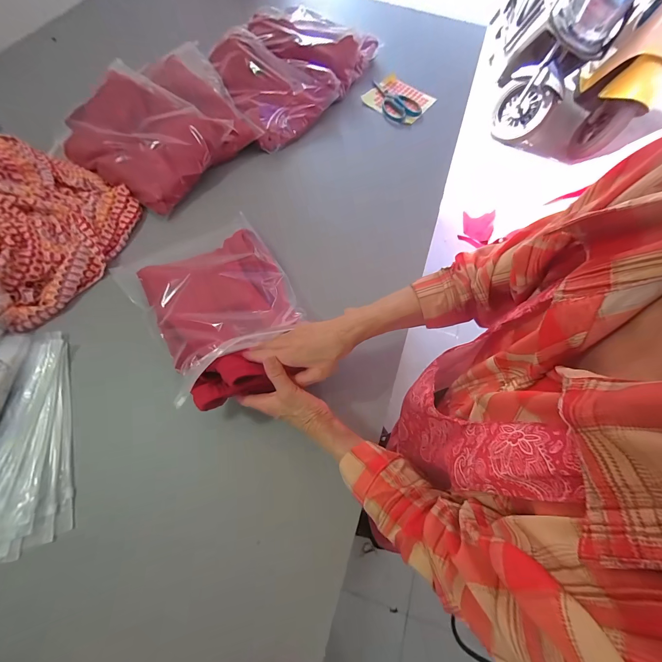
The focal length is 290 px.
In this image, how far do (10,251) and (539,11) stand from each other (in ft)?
9.250

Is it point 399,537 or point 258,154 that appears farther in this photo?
point 258,154

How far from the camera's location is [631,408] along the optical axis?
0.394 feet

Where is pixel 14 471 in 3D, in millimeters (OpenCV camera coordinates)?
(-416, 184, 377)

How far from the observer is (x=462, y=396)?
30.3 centimetres

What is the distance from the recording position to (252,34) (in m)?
0.690

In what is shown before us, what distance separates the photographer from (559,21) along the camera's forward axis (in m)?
1.569

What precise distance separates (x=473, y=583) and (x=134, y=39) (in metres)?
1.486

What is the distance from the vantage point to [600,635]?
4.26 inches

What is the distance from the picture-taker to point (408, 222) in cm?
68.8

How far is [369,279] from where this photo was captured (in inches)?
30.00

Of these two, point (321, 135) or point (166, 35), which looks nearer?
point (321, 135)

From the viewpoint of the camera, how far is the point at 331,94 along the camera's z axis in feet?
2.275

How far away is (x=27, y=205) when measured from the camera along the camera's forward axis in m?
0.497

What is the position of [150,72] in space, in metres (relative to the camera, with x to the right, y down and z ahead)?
(-0.391, -0.560, 0.620)

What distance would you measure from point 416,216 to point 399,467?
573mm

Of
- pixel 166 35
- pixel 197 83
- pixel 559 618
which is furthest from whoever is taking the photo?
pixel 166 35

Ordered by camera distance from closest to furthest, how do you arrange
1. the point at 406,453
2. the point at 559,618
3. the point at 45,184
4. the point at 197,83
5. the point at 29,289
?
the point at 559,618, the point at 406,453, the point at 29,289, the point at 45,184, the point at 197,83

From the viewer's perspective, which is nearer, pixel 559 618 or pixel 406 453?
pixel 559 618

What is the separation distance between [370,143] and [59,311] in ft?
2.444

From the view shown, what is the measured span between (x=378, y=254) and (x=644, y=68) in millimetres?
2297

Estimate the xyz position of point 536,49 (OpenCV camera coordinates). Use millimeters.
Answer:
(1290, -1765, 1794)

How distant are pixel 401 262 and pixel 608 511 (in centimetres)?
67.6
